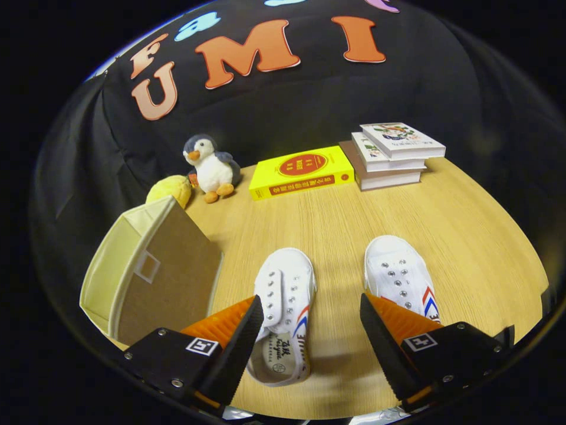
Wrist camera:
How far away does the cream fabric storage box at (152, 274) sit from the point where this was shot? 19.2 centimeters
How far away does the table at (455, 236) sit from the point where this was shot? 23.7 centimeters
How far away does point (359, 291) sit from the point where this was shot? 23.2 centimeters
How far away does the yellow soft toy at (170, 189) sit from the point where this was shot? 52.6 centimeters
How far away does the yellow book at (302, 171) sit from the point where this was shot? 48.1 centimeters
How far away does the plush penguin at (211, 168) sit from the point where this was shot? 52.0 centimeters
